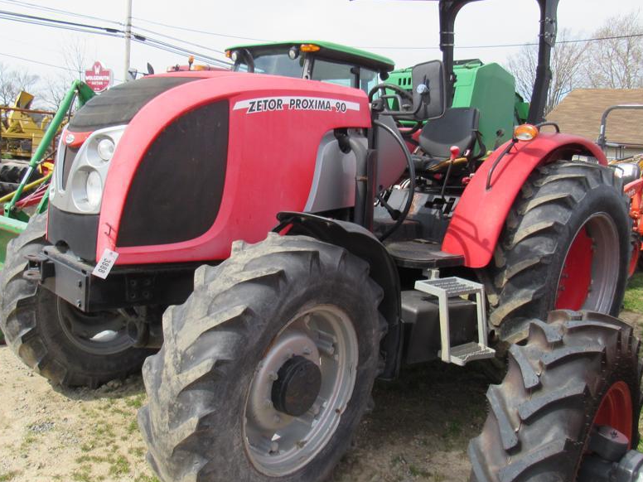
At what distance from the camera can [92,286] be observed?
255cm

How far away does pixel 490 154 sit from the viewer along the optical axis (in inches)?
150

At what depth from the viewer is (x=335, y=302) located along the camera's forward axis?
2569mm

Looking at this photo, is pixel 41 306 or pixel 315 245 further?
pixel 41 306

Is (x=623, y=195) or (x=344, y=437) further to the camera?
(x=623, y=195)

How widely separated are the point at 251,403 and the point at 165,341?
0.45 m

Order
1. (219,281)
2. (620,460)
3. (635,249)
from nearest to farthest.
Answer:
(620,460) < (219,281) < (635,249)

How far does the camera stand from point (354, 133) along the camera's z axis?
3.29 m

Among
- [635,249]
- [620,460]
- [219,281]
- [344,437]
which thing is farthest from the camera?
[635,249]

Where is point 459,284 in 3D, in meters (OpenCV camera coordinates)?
(0.68, 0.21, 3.12)

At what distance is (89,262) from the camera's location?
2637mm

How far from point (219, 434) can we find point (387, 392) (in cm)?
179

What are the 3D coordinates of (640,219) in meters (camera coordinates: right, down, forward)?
(3.79, -0.25, 7.62)

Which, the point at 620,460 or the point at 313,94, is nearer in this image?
the point at 620,460

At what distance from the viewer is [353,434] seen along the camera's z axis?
111 inches

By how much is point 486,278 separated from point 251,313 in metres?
1.66

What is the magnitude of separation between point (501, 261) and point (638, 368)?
1.26 m

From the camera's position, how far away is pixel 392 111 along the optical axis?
3506 mm

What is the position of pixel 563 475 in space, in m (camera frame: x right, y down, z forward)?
(0.67, 0.66, 1.77)

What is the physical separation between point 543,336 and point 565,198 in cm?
153

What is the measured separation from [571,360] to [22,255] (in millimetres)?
2770

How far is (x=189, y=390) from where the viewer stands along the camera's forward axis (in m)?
2.14

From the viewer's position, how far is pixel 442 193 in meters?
3.95
